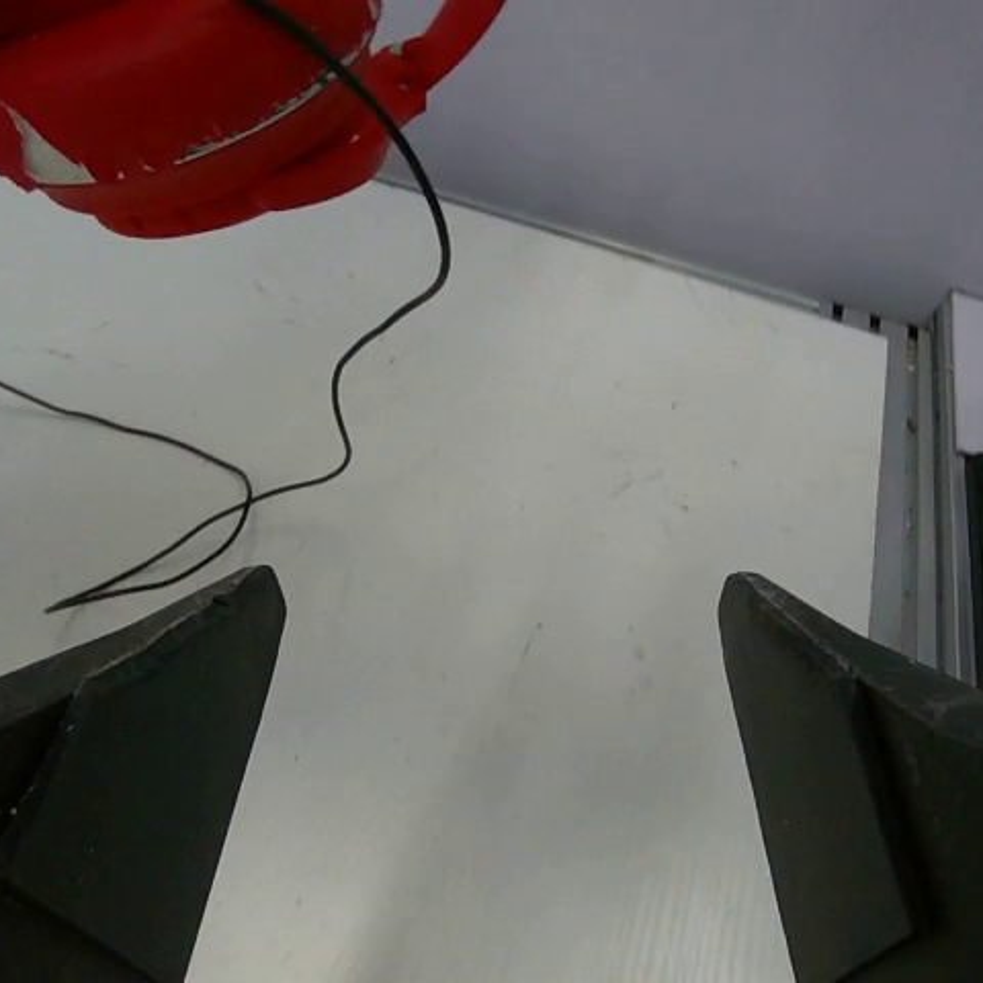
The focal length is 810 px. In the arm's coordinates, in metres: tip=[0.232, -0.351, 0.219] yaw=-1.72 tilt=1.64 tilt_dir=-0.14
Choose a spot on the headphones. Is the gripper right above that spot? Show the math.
Headphones: at (164, 117)
Where the gripper would land: (446, 918)
Gap right in the image ~ -0.075 m
Gap up in the image ~ 0.077 m
Image right, in the arm's axes = (cos(yaw), sin(yaw)) = (cos(-1.72), sin(-1.72)) = (-0.149, -0.989)
Image up, in the arm's axes = (-sin(yaw), cos(yaw)) = (0.989, -0.149)
Move = gap right * image right + gap up * image up = -0.075 * (-0.149, -0.989) + 0.077 * (0.989, -0.149) = (0.087, 0.063) m
Target = tip + move = (0.232, -0.351) + (0.087, 0.063) = (0.319, -0.288) m
Distance to move = sqrt(0.087**2 + 0.063**2) = 0.107 m
Lined up (within 0.02 m)? 0.107 >= 0.02, so no
